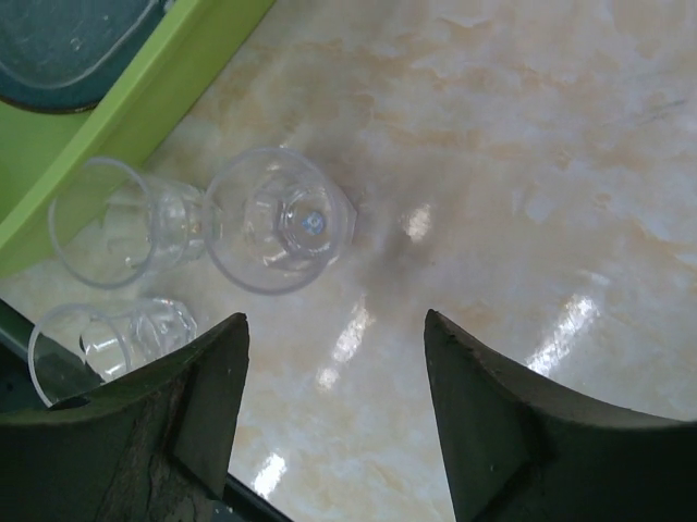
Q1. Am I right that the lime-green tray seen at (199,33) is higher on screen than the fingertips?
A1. yes

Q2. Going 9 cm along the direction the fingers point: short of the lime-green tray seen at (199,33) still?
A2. yes

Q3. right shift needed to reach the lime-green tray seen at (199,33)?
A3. no

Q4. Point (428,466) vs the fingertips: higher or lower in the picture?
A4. lower

